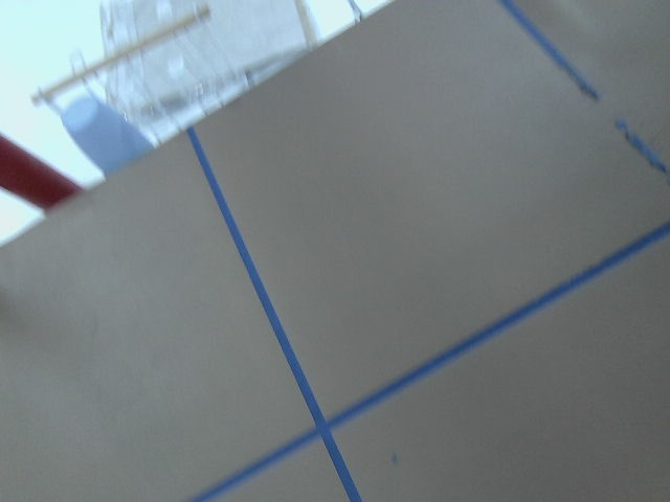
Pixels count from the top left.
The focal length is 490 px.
Depth of the spot at pixel [549, 225] from the viewer?
A. 0.958 m
B. 1.927 m
C. 0.476 m
Answer: C. 0.476 m
Depth estimate for the spot at pixel [318, 389], please.
A. 0.881 m
B. 0.479 m
Answer: B. 0.479 m
What distance separates the spot at pixel [158, 83] from the camera?
A. 0.779 m
B. 1.484 m
Answer: A. 0.779 m
Roughly how far is the spot at pixel [549, 225] from the spot at pixel [318, 389] in the actual scene?
A. 0.277 m
B. 0.176 m
C. 0.437 m
Answer: A. 0.277 m
